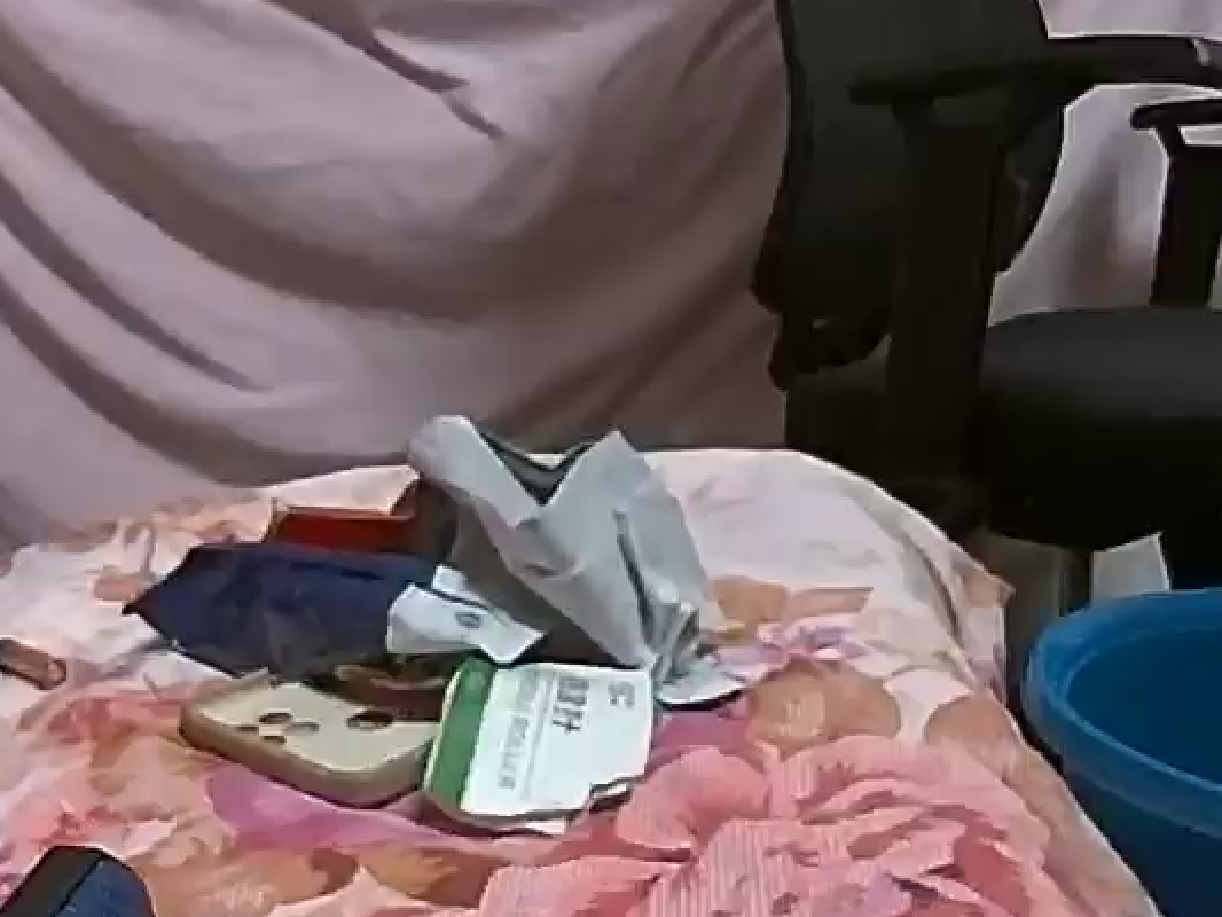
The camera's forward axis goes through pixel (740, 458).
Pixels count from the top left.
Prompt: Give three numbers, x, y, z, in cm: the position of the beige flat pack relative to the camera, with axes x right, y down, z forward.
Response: (-10.9, 7.7, 35.4)

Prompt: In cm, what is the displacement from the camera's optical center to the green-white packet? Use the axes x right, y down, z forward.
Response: (-4.1, 7.0, 32.4)

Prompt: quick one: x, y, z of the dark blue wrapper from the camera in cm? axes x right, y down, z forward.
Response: (-13.0, 4.7, 39.2)

